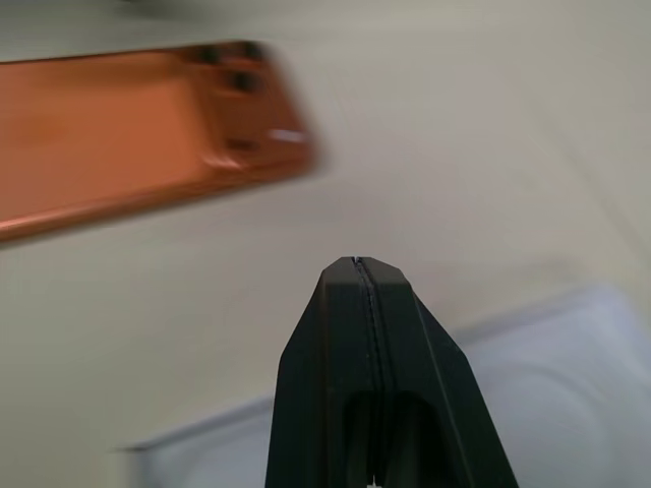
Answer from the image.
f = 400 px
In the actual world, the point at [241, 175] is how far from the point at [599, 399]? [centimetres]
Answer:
approx. 18 centimetres
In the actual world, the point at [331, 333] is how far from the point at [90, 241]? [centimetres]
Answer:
approx. 14 centimetres
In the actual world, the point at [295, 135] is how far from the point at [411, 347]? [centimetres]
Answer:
approx. 16 centimetres
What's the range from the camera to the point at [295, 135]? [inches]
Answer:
approx. 8 inches
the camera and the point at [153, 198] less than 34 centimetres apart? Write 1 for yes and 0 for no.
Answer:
1
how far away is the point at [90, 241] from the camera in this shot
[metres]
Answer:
approx. 0.16 metres
